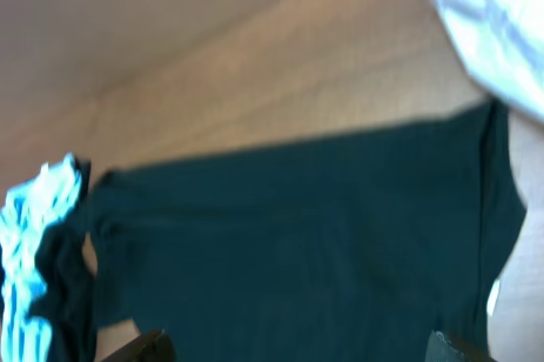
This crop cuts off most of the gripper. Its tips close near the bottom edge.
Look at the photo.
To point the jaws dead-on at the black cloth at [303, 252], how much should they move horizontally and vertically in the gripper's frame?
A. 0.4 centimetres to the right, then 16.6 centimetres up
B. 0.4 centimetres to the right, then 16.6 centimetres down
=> B
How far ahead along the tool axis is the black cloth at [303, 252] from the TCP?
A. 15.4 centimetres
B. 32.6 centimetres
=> B
